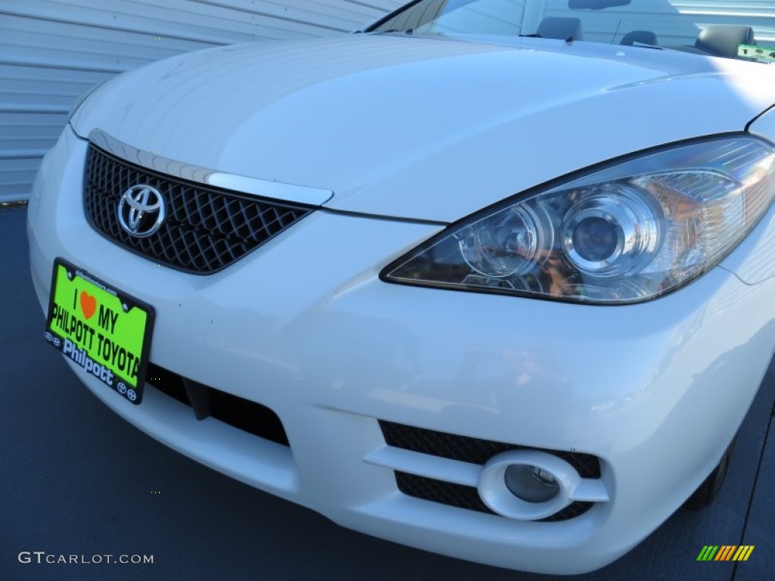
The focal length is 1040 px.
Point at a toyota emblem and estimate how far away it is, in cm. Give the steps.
Position in the image: (141, 210)
Opposite edges: (137, 237), (145, 184)
Span in the image = √((145 - 137)² + (237 - 184)²) = 54 px
True span ≈ 9.7 cm
Depth = focal length × true span / span in the image = 1040 × 9.7 / 54 = 186.8 cm
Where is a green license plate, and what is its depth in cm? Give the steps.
Position in the image: (99, 329)
Opposite edges: (54, 261), (141, 400)
Span in the image = √((141 - 54)² + (400 - 261)²) = 164 px
True span ≈ 29.2 cm
Depth = focal length × true span / span in the image = 1040 × 29.2 / 164 = 185.2 cm
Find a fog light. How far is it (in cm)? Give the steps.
Position in the image: (530, 483)
Opposite edges: (504, 474), (557, 492)
Span in the image = √((557 - 504)² + (492 - 474)²) = 56 px
True span ≈ 8.9 cm
Depth = focal length × true span / span in the image = 1040 × 8.9 / 56 = 165.3 cm
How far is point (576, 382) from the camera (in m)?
1.528
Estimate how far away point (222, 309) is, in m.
1.669
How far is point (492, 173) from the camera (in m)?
1.660
